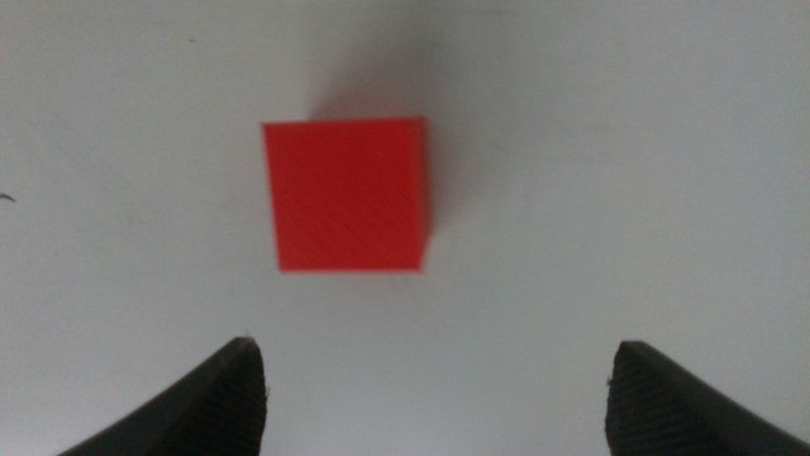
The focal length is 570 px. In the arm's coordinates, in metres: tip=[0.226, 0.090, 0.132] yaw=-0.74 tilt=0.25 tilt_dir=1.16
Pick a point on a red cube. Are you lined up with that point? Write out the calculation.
Red cube: pixel (344, 194)
Where the gripper would land: (443, 275)
Gap right in the image: about -0.029 m
Gap up in the image: about 0.037 m
Image right, in the arm's axes = (cos(yaw), sin(yaw)) = (cos(-0.74), sin(-0.74)) = (0.738, -0.674)
Image up, in the arm's axes = (-sin(yaw), cos(yaw)) = (0.674, 0.738)
Move = gap right * image right + gap up * image up = -0.029 * (0.738, -0.674) + 0.037 * (0.674, 0.738) = (0.004, 0.047) m
New position = tip + move = (0.226, 0.090) + (0.004, 0.047) = (0.230, 0.137) m
Length of the move = sqrt(0.004^2 + 0.047^2) = 0.047 m
Lined up (within 0.02 m)? 0.047 >= 0.02, so no
